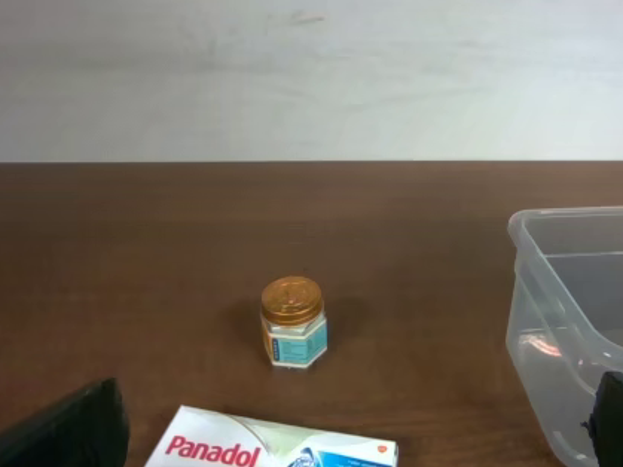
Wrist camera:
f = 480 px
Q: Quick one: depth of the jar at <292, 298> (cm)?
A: About 30.9cm from the camera.
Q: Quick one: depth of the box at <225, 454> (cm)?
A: About 23.8cm from the camera.
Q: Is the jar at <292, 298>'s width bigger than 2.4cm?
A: yes
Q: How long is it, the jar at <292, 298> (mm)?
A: 60mm or so.
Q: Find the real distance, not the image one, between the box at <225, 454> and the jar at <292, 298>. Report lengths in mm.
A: Close to 100mm.
